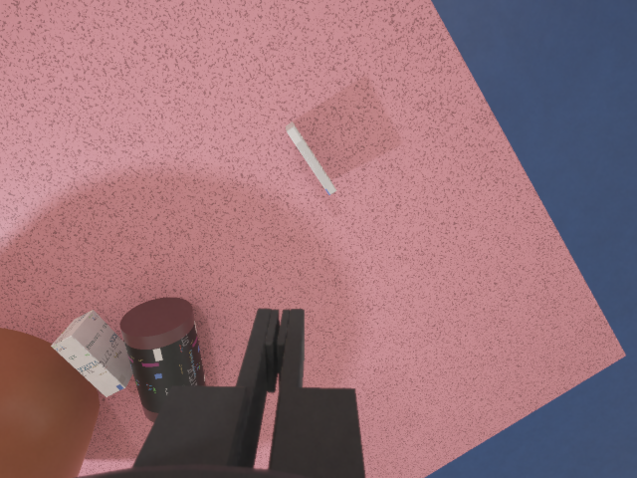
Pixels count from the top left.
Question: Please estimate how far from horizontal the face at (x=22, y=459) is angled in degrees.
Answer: 84

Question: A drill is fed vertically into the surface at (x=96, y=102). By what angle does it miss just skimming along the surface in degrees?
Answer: 90

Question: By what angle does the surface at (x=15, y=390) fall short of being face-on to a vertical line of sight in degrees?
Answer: 82

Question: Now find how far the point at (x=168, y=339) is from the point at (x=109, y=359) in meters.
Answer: 0.094

